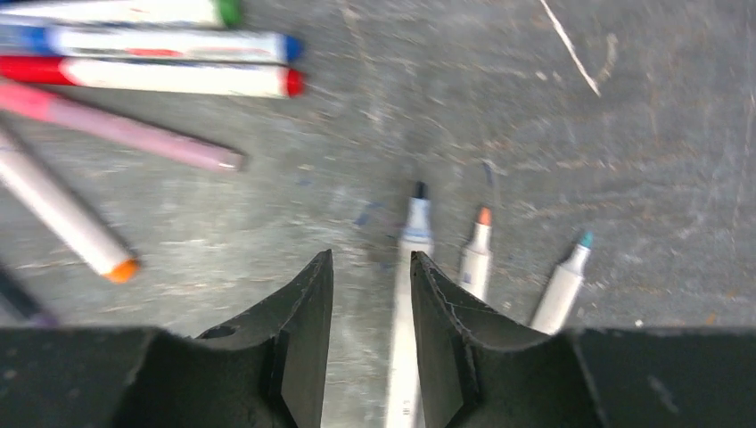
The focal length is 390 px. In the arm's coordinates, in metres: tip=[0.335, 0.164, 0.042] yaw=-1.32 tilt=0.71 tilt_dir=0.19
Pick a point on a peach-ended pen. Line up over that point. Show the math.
Peach-ended pen: at (32, 186)
Spot straight below the gripper: (369, 237)
Offset right in the picture ≈ -0.146 m
Offset up in the picture ≈ 0.027 m
Picture right, in the arm's axes = (cos(yaw), sin(yaw)) = (cos(-1.32), sin(-1.32)) = (0.248, -0.969)
Picture up, in the arm's axes = (-sin(yaw), cos(yaw)) = (0.969, 0.248)
Move = offset right * picture right + offset up * picture up = -0.146 * (0.248, -0.969) + 0.027 * (0.969, 0.248) = (-0.010, 0.148) m
New position = tip + move = (0.335, 0.164) + (-0.010, 0.148) = (0.325, 0.312) m
Length of the move = sqrt((-0.010)^2 + 0.148^2) = 0.148 m
Lined up already (within 0.02 m)? 0.148 >= 0.02, so no
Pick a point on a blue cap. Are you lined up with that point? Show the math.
Blue cap: at (292, 44)
Spot straight below the gripper: (369, 237)
Offset right in the picture ≈ -0.032 m
Offset up in the picture ≈ 0.085 m
Picture right, in the arm's axes = (cos(yaw), sin(yaw)) = (cos(-1.32), sin(-1.32)) = (0.248, -0.969)
Picture up, in the arm's axes = (-sin(yaw), cos(yaw)) = (0.969, 0.248)
Move = offset right * picture right + offset up * picture up = -0.032 * (0.248, -0.969) + 0.085 * (0.969, 0.248) = (0.074, 0.052) m
New position = tip + move = (0.335, 0.164) + (0.074, 0.052) = (0.409, 0.216) m
Length of the move = sqrt(0.074^2 + 0.052^2) = 0.090 m
Lined up (within 0.02 m)? 0.090 >= 0.02, so no
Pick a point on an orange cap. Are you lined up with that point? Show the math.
Orange cap: at (124, 271)
Spot straight below the gripper: (369, 237)
Offset right in the picture ≈ -0.114 m
Offset up in the picture ≈ -0.013 m
Picture right, in the arm's axes = (cos(yaw), sin(yaw)) = (cos(-1.32), sin(-1.32)) = (0.248, -0.969)
Picture up, in the arm's axes = (-sin(yaw), cos(yaw)) = (0.969, 0.248)
Move = offset right * picture right + offset up * picture up = -0.114 * (0.248, -0.969) + (-0.013) * (0.969, 0.248) = (-0.041, 0.107) m
New position = tip + move = (0.335, 0.164) + (-0.041, 0.107) = (0.294, 0.271) m
Length of the move = sqrt((-0.041)^2 + 0.107^2) = 0.115 m
Lined up (within 0.02 m)? 0.115 >= 0.02, so no
